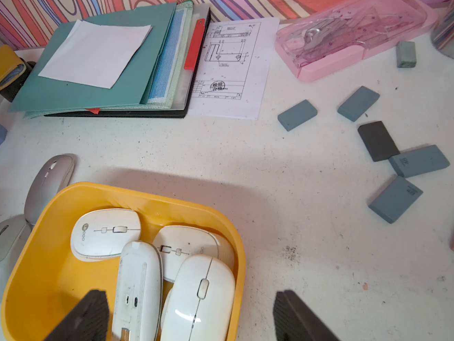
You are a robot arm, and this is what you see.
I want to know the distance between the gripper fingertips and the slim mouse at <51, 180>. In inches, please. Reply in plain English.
From the fingertips, the distance to the slim mouse at <51, 180> comes to 13.9 inches.
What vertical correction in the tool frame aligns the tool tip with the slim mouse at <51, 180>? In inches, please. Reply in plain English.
The gripper's vertical error to the slim mouse at <51, 180>, expressed in its own frame, is 3.3 inches down.
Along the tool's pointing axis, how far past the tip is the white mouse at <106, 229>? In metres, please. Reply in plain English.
The white mouse at <106, 229> lies ahead of the gripper tips, along the gripper axis, by 0.167 metres.
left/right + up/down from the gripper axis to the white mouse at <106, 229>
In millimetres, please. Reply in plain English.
The sideways and vertical offset from the gripper's axis to the white mouse at <106, 229> is 113 millimetres left and 102 millimetres down.
